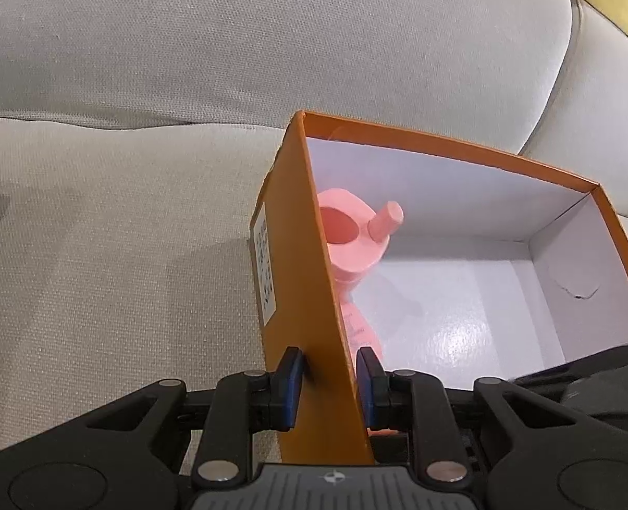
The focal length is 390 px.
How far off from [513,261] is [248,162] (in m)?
0.260

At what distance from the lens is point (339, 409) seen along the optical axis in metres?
0.127

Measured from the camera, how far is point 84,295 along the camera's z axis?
0.694 feet

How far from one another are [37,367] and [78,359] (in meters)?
0.028

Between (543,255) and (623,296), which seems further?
(543,255)

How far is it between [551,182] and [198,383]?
0.979 ft

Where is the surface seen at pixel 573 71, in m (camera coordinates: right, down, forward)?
(0.322, -0.238, 0.374)

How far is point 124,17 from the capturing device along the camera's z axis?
0.265 m

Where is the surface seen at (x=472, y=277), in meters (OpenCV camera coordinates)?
(0.134, 0.018, 0.313)

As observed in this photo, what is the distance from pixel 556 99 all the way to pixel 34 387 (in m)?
0.582

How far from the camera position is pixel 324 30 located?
1.020 ft

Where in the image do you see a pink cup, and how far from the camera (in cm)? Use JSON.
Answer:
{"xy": [353, 229], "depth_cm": 20.4}

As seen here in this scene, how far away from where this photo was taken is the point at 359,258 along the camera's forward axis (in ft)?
0.652

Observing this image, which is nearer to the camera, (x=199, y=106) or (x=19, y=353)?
(x=19, y=353)

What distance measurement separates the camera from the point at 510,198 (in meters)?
0.285

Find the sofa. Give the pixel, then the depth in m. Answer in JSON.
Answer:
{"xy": [97, 240], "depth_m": 0.233}

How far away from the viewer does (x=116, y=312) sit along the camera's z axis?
0.705 feet

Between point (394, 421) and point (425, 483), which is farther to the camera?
point (394, 421)

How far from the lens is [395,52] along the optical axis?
13.20 inches
